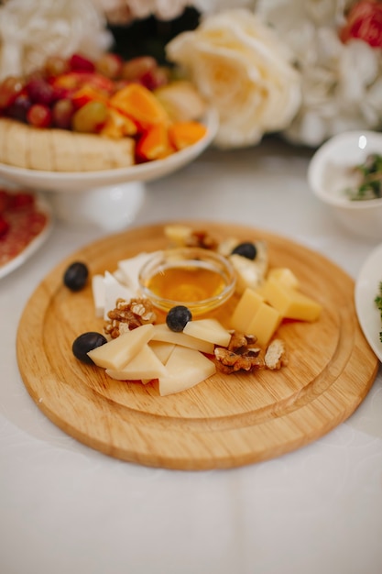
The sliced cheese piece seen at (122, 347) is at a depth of 651 millimeters.
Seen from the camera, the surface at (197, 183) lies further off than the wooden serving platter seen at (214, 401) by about 334 millimeters.
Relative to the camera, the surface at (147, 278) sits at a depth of 749 millimeters.
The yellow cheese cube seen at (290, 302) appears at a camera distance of 706 millimeters.
